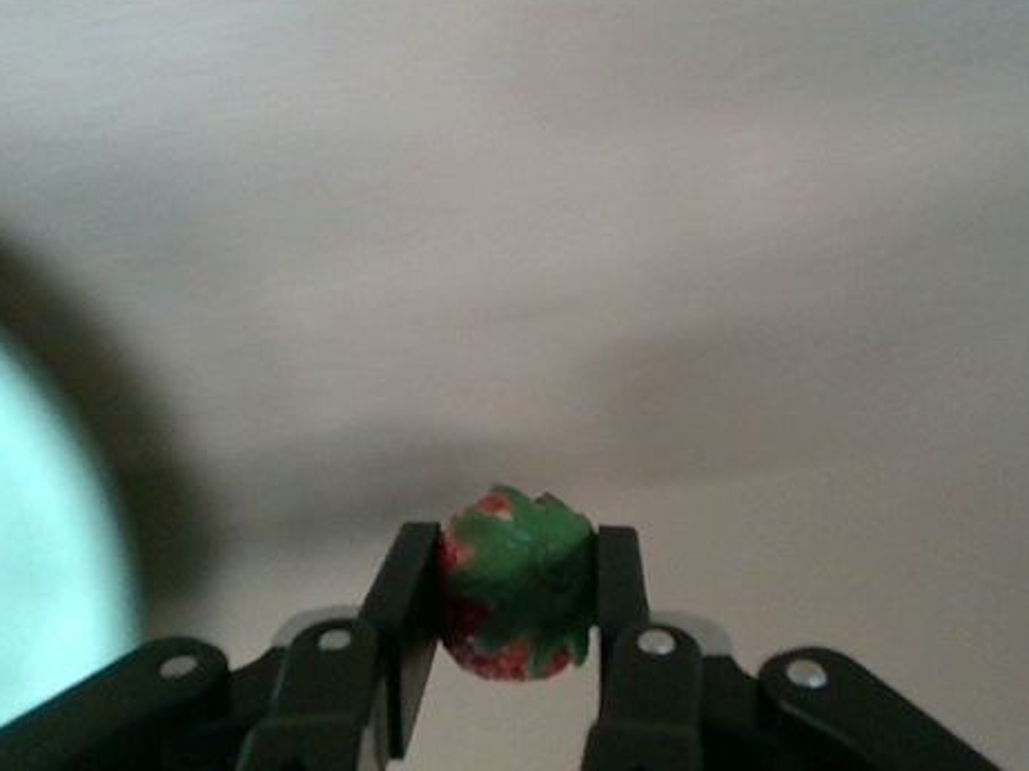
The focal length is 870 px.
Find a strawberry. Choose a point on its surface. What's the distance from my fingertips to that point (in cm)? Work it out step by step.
Where the fingertips would meet: pixel (516, 607), depth ≈ 16.4 cm
Strawberry: pixel (515, 555), depth ≈ 14.3 cm
Ahead = object depth - fingertip depth = 14.3 - 16.4 = -2.1 cm
Right of the fingertips ≈ 0.1 cm
Down from the fingertips ≈ -1.7 cm
Total distance = sqrt(ahead^2 + right^2 + down^2) = sqrt((-2.1)^2 + 0.1^2 + (-1.7)^2) = 2.7 cm
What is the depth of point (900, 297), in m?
0.209
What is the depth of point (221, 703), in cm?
10.8
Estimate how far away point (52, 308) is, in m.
0.208
